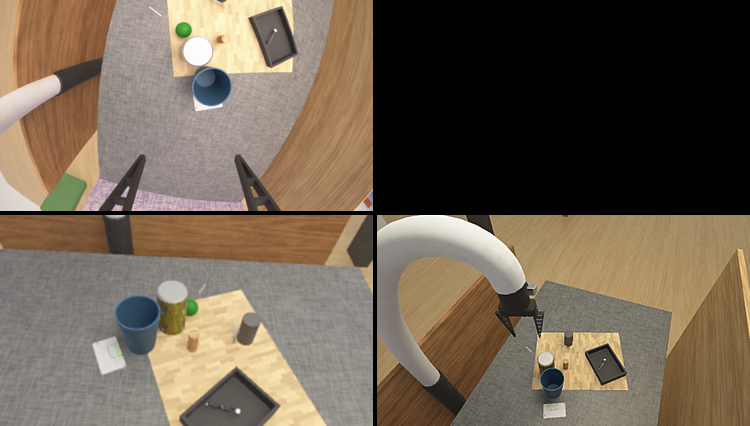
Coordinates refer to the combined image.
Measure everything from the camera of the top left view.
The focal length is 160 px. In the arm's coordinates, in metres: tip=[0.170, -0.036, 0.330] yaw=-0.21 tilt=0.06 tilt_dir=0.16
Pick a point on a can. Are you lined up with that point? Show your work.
Can: pixel (197, 51)
Spot straight below the gripper: (183, 72)
Error right in the image ≈ 0.028 m
Error up in the image ≈ 0.066 m
Image right, in the arm's axes = (cos(yaw), sin(yaw)) = (cos(-0.21), sin(-0.21)) = (0.978, -0.208)
Image up, in the arm's axes = (-sin(yaw), cos(yaw)) = (0.208, 0.978)
Move = error right × image right + error up × image up = 0.028 × (0.978, -0.208) + 0.066 × (0.208, 0.978) = (0.041, 0.059) m
Goal = tip + move = (0.170, -0.036) + (0.041, 0.059) = (0.211, 0.023) m
Distance to move = √(0.041² + 0.059²) = 0.072 m
Lined up (within 0.02 m)? 0.072 ≥ 0.02, so no
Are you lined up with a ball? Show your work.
Ball: pixel (183, 30)
Spot straight below the gripper: (183, 72)
Error right in the image ≈ 0.001 m
Error up in the image ≈ 0.116 m
Image right, in the arm's axes = (cos(yaw), sin(yaw)) = (cos(-0.21), sin(-0.21)) = (0.978, -0.208)
Image up, in the arm's axes = (-sin(yaw), cos(yaw)) = (0.208, 0.978)
Move = error right × image right + error up × image up = 0.001 × (0.978, -0.208) + 0.116 × (0.208, 0.978) = (0.025, 0.113) m
Goal = tip + move = (0.170, -0.036) + (0.025, 0.113) = (0.195, 0.077) m
Distance to move = √(0.025² + 0.113²) = 0.116 m
Lined up (within 0.02 m)? 0.116 ≥ 0.02, so no
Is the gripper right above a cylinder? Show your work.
Cylinder: pixel (223, 39)
Spot straight below the gripper: (183, 72)
Error right in the image ≈ 0.098 m
Error up in the image ≈ 0.093 m
Image right, in the arm's axes = (cos(yaw), sin(yaw)) = (cos(-0.21), sin(-0.21)) = (0.978, -0.208)
Image up, in the arm's axes = (-sin(yaw), cos(yaw)) = (0.208, 0.978)
Move = error right × image right + error up × image up = 0.098 × (0.978, -0.208) + 0.093 × (0.208, 0.978) = (0.115, 0.071) m
Goal = tip + move = (0.170, -0.036) + (0.115, 0.071) = (0.285, 0.035) m
Distance to move = √(0.115² + 0.071²) = 0.135 m
Lined up (within 0.02 m)? 0.135 ≥ 0.02, so no
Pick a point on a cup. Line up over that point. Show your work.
Cup: pixel (211, 85)
Spot straight below the gripper: (183, 72)
Error right in the image ≈ 0.079 m
Error up in the image ≈ -0.039 m
Image right, in the arm's axes = (cos(yaw), sin(yaw)) = (cos(-0.21), sin(-0.21)) = (0.978, -0.208)
Image up, in the arm's axes = (-sin(yaw), cos(yaw)) = (0.208, 0.978)
Move = error right × image right + error up × image up = 0.079 × (0.978, -0.208) + (-0.039) × (0.208, 0.978) = (0.069, -0.055) m
Goal = tip + move = (0.170, -0.036) + (0.069, -0.055) = (0.239, -0.091) m
Distance to move = √(0.069² + (-0.055)²) = 0.088 m
Lined up before moving (within 0.02 m)? 0.088 ≥ 0.02, so no
